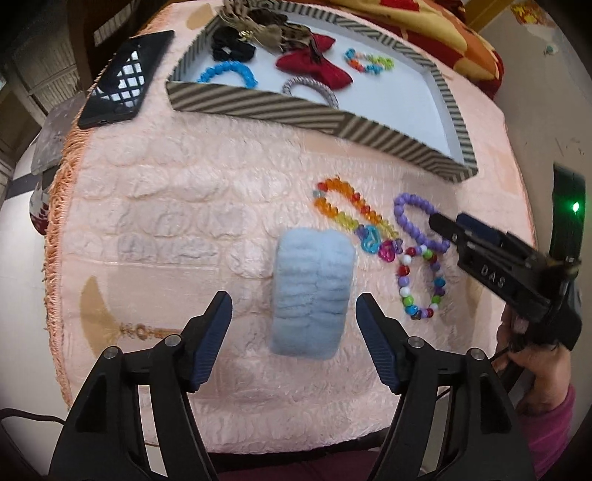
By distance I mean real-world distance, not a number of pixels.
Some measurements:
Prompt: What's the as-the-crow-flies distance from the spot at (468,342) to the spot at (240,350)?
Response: 26.0 centimetres

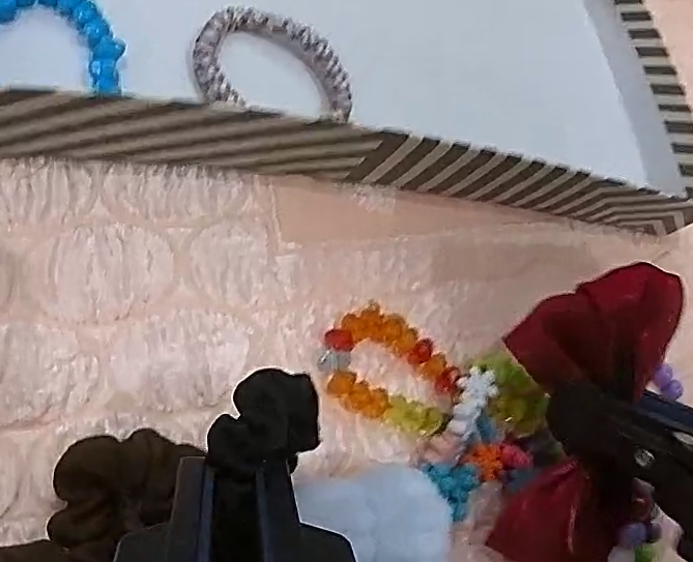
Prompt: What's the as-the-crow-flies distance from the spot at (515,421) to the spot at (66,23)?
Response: 20.0 centimetres

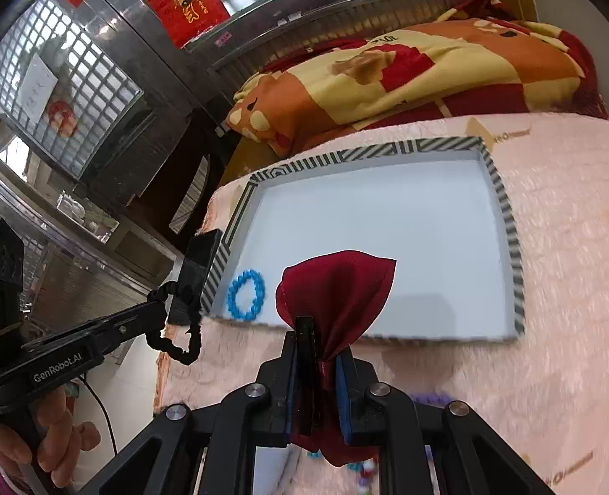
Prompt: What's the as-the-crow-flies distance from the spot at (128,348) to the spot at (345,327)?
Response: 243.9 centimetres

